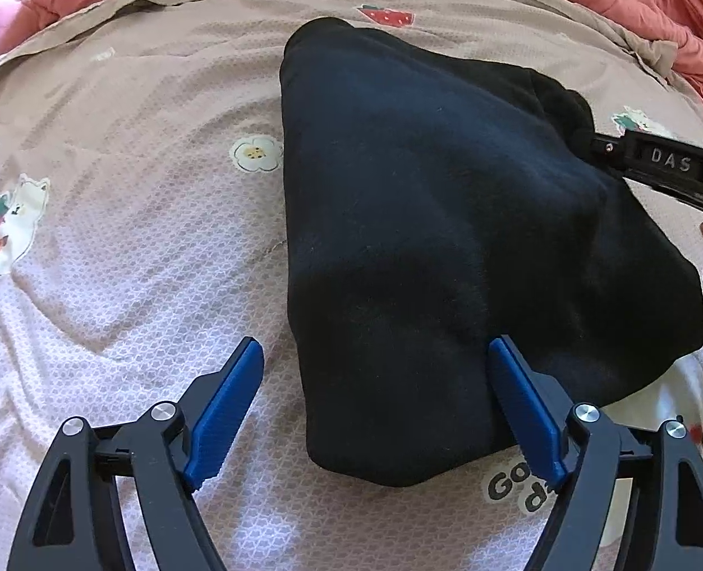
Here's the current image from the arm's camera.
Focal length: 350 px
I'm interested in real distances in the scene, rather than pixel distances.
### How far would I have to move to get from the point at (302, 450) to the point at (511, 75) in a straight line?
0.228 m.

### What's the distance to the point at (225, 451) from the camera position?
0.081 m.

### I want to know how far the point at (493, 312) is from the point at (315, 279).
0.060 m.

### Need depth of the point at (511, 75) from the camera.
0.166 m.

